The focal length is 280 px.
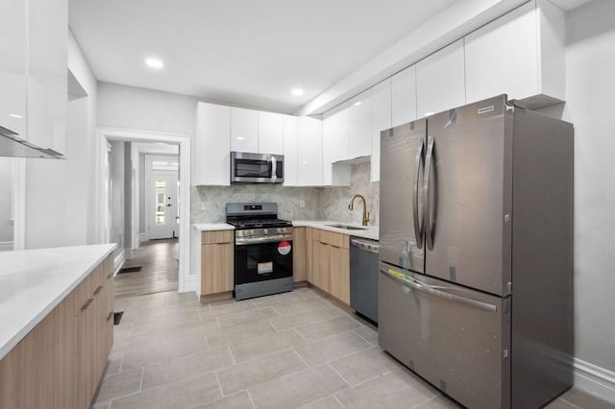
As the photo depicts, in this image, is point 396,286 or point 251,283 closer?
point 396,286

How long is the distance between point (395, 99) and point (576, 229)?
175 cm

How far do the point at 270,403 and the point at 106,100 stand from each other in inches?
146

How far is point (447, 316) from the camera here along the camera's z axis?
171 cm

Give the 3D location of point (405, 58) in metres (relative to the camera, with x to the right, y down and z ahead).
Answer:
(0.86, -1.29, 2.48)

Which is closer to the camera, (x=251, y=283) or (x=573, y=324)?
(x=573, y=324)

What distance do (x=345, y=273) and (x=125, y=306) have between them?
2.56m

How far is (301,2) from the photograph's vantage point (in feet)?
6.75

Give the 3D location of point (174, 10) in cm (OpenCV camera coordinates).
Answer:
(-100, -147, 212)

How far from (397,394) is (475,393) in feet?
1.50

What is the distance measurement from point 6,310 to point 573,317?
2.98 meters

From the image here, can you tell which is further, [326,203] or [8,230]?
[326,203]

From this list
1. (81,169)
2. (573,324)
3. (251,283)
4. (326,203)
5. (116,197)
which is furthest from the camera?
(116,197)

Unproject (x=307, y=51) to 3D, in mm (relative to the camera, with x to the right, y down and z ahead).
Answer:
(-5, -1491, 2730)

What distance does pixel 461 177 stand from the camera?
5.42 feet

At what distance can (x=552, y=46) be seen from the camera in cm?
181

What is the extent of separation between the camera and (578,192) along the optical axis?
189 cm

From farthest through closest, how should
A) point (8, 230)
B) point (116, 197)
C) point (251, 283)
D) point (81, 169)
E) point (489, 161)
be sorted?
point (116, 197) > point (251, 283) > point (81, 169) > point (8, 230) > point (489, 161)

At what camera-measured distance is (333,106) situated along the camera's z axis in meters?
3.80

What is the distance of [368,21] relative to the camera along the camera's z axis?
227 cm

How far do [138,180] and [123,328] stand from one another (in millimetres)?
6312

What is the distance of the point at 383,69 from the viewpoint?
271 centimetres

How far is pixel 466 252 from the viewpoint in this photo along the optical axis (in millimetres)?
1614
